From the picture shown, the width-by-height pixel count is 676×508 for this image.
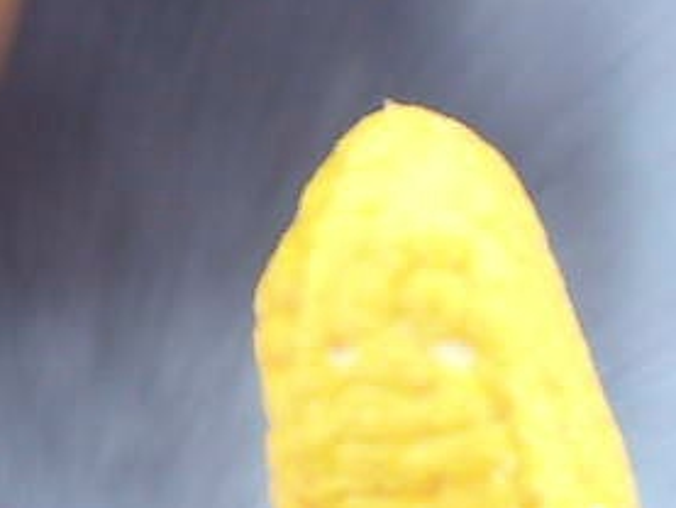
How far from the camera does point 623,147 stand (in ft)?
0.653

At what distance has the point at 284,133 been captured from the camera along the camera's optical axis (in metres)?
0.189

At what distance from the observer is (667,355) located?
19.9 cm

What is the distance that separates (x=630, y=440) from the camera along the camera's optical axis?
197 mm

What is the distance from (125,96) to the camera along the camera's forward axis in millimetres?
184

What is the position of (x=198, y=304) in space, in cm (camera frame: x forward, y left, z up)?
(18.5, 2.2, -0.8)

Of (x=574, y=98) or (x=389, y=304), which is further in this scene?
(x=574, y=98)

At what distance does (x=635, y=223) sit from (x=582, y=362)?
8.9 cm

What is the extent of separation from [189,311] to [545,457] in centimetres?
9.1

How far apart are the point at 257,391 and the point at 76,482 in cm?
3.2

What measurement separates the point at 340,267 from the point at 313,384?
1.2 cm

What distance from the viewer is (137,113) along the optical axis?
185mm

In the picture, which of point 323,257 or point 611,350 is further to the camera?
point 611,350

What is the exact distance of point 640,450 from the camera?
7.76 inches

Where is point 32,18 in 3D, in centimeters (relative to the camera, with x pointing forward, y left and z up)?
(18.2, 4.5, 3.5)

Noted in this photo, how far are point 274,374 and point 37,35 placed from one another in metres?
0.091

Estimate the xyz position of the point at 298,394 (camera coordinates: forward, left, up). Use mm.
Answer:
(110, 4, -14)

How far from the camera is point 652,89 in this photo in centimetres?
20.0

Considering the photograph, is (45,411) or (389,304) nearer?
(389,304)

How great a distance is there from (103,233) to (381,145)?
0.080 meters

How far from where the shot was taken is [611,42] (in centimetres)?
19.9
